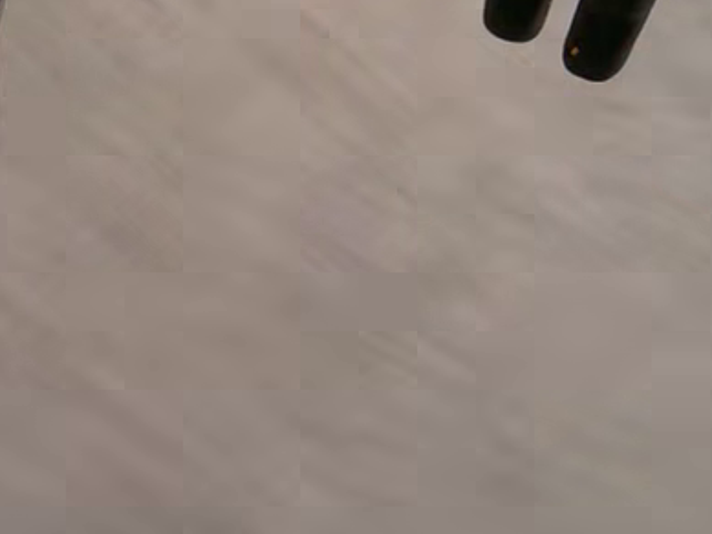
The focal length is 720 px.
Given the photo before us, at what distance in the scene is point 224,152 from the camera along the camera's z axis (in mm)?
615

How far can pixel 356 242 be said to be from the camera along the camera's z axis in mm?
654

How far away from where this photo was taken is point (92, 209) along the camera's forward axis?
0.583 meters

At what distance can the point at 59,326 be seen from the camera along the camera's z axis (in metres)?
0.579

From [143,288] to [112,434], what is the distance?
125 millimetres

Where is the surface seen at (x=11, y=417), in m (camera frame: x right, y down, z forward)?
(-0.281, 0.123, 0.570)

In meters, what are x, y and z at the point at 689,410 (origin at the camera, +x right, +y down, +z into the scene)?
(0.336, 0.145, 0.766)

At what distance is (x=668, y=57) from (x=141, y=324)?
0.580 meters

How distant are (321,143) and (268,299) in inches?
5.75

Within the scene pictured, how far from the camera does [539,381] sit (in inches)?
28.10

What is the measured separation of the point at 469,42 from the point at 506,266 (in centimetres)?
21.3

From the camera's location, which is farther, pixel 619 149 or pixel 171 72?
pixel 619 149

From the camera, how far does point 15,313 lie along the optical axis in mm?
568

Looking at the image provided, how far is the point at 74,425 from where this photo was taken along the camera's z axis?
0.585m

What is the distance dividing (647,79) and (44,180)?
583 mm

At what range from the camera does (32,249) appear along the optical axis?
570 millimetres

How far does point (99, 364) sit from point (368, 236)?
0.259 metres

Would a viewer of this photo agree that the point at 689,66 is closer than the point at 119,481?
No

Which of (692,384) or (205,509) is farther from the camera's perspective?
(692,384)

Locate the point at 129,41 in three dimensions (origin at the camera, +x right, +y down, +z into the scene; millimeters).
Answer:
(-192, -191, 587)

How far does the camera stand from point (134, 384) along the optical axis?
0.599 metres
